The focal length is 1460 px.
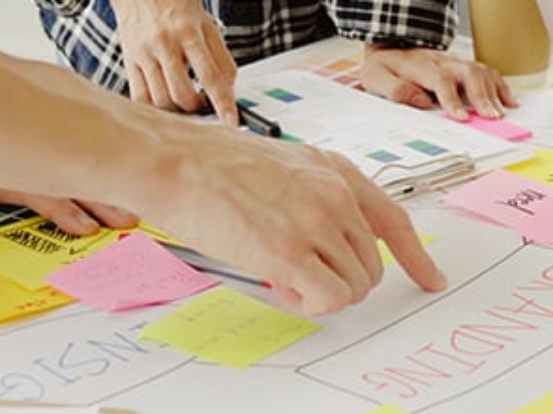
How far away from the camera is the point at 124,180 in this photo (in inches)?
34.0

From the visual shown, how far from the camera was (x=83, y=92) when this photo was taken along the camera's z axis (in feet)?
2.86

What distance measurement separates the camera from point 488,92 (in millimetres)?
1331

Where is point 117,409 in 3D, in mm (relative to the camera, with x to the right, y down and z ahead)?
(-86, 111, 818)

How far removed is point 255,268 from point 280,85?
56 centimetres

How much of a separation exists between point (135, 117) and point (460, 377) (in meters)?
0.25

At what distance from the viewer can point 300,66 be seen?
1.51 meters

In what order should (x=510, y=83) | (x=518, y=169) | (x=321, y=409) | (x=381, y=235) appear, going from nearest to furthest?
(x=321, y=409), (x=381, y=235), (x=518, y=169), (x=510, y=83)

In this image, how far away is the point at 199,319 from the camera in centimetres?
93

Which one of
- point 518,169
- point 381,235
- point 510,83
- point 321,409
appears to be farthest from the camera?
point 510,83

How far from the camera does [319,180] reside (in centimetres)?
92

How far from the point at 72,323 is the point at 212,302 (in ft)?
0.29

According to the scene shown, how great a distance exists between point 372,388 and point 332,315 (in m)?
0.11

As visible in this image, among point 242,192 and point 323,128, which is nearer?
point 242,192

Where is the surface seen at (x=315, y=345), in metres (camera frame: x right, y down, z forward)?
(0.02, 0.08, 0.89)

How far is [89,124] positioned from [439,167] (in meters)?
0.39

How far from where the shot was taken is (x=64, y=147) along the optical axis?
83 centimetres

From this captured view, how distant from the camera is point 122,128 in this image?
34.2 inches

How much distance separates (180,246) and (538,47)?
20.0 inches

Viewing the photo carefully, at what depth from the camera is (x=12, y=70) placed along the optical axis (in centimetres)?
83

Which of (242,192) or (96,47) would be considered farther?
(96,47)

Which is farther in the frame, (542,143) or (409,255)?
(542,143)

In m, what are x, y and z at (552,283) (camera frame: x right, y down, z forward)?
(0.18, 0.05, 0.95)
